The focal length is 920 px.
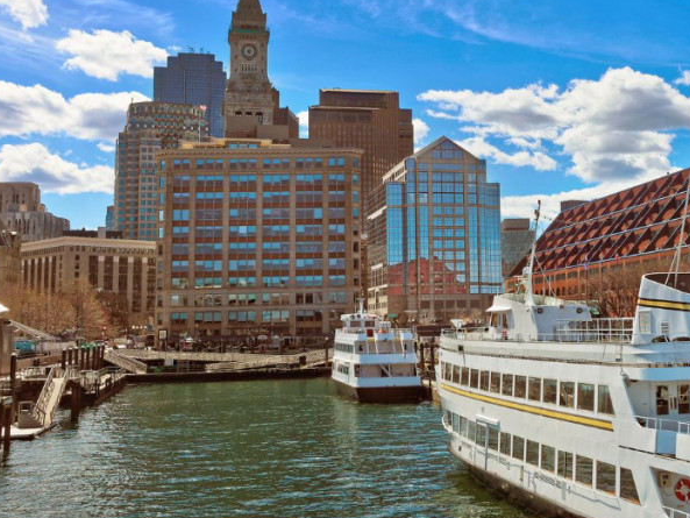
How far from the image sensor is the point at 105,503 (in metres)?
39.7

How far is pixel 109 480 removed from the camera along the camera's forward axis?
45.1 metres

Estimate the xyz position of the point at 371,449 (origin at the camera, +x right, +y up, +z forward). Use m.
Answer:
(1.64, -10.29, 51.07)

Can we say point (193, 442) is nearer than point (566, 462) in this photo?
No

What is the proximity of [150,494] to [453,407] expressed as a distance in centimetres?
1349

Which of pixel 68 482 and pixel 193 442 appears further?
pixel 193 442

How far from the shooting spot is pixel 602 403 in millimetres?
27542

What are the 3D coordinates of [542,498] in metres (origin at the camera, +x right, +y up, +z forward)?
(6.87, -8.26, 31.68)

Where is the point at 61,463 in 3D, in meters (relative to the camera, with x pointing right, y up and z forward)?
(-14.09, -10.29, 50.63)

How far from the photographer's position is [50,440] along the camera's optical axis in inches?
2379

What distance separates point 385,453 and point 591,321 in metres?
16.9

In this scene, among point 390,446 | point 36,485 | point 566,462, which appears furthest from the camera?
point 390,446

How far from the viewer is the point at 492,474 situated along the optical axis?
120ft

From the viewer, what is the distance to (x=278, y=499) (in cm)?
3869

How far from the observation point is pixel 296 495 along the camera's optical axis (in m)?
39.4

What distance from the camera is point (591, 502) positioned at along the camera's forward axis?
2794 centimetres

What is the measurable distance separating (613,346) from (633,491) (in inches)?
171

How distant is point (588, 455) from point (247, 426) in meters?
38.9

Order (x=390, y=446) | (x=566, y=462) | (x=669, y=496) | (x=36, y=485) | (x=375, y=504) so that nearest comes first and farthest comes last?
(x=669, y=496) < (x=566, y=462) < (x=375, y=504) < (x=36, y=485) < (x=390, y=446)

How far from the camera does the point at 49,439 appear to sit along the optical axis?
6105cm

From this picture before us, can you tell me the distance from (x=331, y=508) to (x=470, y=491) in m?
5.94

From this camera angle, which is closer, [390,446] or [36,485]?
[36,485]

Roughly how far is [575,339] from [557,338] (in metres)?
0.95
